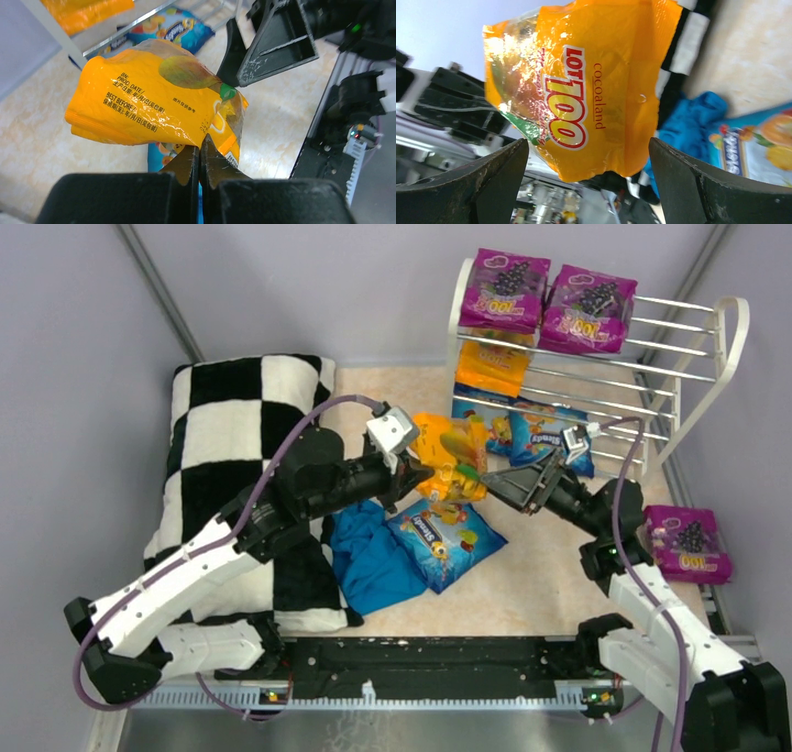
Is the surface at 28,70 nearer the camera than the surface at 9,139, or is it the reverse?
the surface at 9,139
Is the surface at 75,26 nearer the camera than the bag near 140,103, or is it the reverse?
the bag near 140,103
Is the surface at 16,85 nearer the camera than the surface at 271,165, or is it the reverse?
the surface at 271,165
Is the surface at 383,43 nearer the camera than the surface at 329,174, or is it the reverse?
the surface at 383,43
